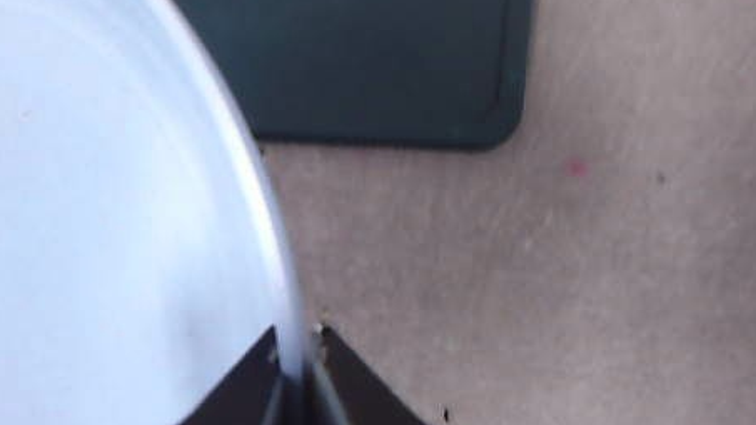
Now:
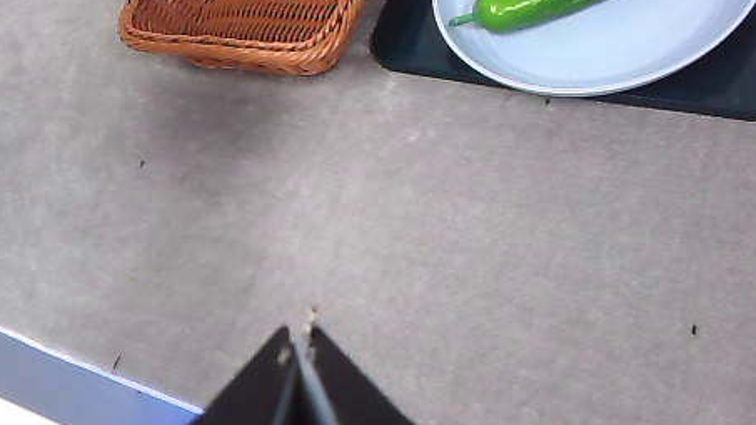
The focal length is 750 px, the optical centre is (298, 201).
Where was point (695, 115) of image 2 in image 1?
[417, 152]
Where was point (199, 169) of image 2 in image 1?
out of view
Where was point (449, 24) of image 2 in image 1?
hidden
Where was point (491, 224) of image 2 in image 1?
hidden
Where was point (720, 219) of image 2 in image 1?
[456, 275]
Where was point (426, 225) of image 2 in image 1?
hidden
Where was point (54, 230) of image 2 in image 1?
out of view
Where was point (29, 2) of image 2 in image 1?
out of view
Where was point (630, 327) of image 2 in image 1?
hidden
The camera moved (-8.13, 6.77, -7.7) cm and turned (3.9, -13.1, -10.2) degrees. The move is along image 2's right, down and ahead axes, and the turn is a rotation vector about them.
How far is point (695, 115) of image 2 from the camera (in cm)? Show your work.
Same point in image 1: (417, 152)
Lens distortion: small
With the camera's turn undone = (417, 152) rotated by (-3.9, 13.1, 10.2) degrees = (604, 241)
Disparity in y = 241 - 115 = 126 px
Pixels from centre = 241 - 201 = 40 px
Depth = (focal length * move down - pixels from centre * move ahead) / disparity = (750 * 6.77 - 40 * (-7.7)) / 126 = (5077.5 - (-308)) / 126 = 5385.5 / 126 = 42.7 cm
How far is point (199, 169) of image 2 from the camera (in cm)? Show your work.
Same point in image 1: out of view, so can't triangulate
Depth ~ 54.7 cm
